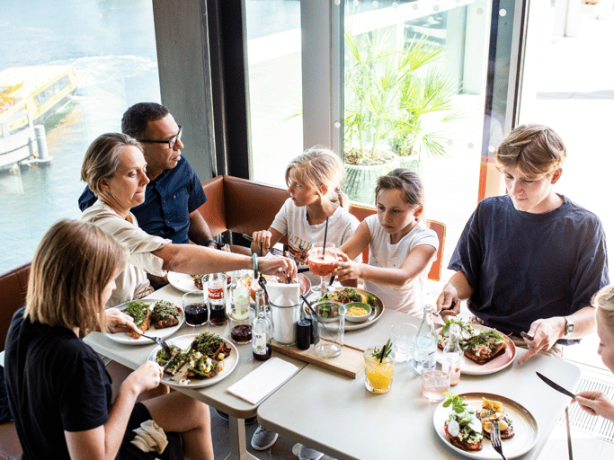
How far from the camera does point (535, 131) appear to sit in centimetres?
210

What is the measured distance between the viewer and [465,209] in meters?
3.33

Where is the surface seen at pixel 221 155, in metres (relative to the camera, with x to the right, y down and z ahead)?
(-0.59, -0.51, 3.97)

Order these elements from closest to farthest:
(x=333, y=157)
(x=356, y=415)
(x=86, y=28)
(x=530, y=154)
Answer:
1. (x=356, y=415)
2. (x=530, y=154)
3. (x=333, y=157)
4. (x=86, y=28)

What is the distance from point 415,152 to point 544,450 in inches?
65.6

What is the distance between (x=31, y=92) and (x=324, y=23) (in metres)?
1.68

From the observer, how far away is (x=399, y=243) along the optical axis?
7.99 feet

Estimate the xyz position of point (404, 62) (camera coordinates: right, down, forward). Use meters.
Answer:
(0.54, -0.93, 3.23)

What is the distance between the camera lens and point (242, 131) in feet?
12.8

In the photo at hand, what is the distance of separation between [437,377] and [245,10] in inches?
110

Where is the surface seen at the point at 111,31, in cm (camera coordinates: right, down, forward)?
(-118, -120, 348)

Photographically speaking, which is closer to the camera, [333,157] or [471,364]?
[471,364]

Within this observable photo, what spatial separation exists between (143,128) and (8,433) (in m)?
1.39

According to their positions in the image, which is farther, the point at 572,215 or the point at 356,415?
the point at 572,215

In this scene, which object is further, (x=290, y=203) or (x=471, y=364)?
(x=290, y=203)

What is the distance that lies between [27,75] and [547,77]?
2.71 metres

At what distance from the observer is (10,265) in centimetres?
314

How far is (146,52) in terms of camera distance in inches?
148

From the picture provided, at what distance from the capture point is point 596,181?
3.13 meters

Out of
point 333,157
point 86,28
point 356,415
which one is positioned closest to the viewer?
point 356,415

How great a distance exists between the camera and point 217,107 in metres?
3.86

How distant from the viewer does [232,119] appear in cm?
391

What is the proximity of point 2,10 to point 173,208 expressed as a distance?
51.9 inches
